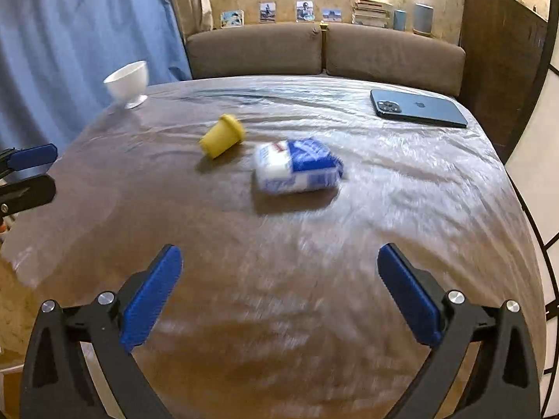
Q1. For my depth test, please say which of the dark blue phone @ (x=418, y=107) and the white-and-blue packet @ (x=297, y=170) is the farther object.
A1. I think the dark blue phone.

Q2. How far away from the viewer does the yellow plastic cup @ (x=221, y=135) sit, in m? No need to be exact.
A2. 0.24 m from the camera.

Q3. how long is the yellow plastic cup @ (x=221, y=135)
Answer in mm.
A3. Estimated 48 mm.

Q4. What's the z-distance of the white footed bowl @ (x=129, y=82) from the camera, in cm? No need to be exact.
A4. Somewhere near 33 cm.

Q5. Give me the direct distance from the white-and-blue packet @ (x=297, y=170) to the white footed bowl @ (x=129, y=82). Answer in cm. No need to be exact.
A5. Roughly 35 cm in a straight line.

